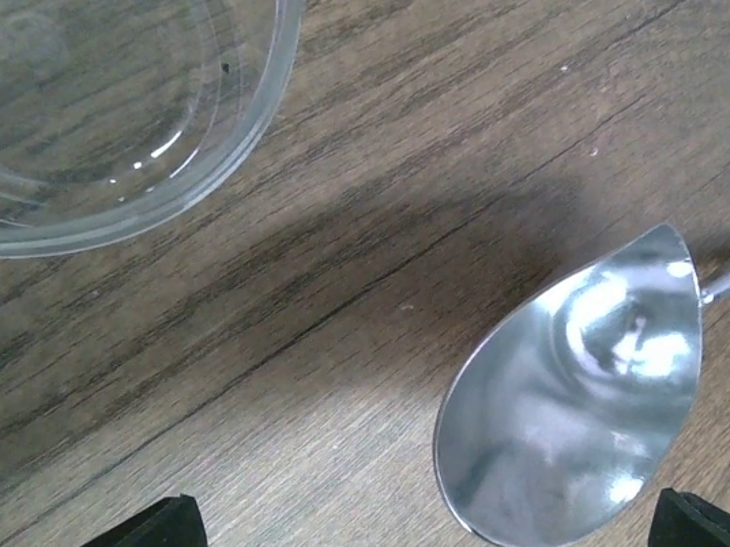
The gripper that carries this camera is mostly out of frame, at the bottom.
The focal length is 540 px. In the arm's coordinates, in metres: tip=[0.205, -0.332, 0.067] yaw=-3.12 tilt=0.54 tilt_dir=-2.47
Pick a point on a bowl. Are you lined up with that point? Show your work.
Bowl: pixel (124, 105)
Going straight down, the gripper lands at: (335, 432)
Error right in the picture ~ -0.047 m
Error up in the picture ~ 0.083 m
Picture right, in the arm's axes = (cos(yaw), sin(yaw)) = (cos(-3.12), sin(-3.12)) = (-1.000, -0.022)
Picture up, in the arm's axes = (-sin(yaw), cos(yaw)) = (0.022, -1.000)
Move = error right * picture right + error up * picture up = -0.047 * (-1.000, -0.022) + 0.083 * (0.022, -1.000) = (0.049, -0.082) m
New position = tip + move = (0.205, -0.332) + (0.049, -0.082) = (0.254, -0.414) m
Length of the move = sqrt(0.049**2 + (-0.082)**2) = 0.096 m
Lined up (within 0.02 m)? 0.096 >= 0.02, so no
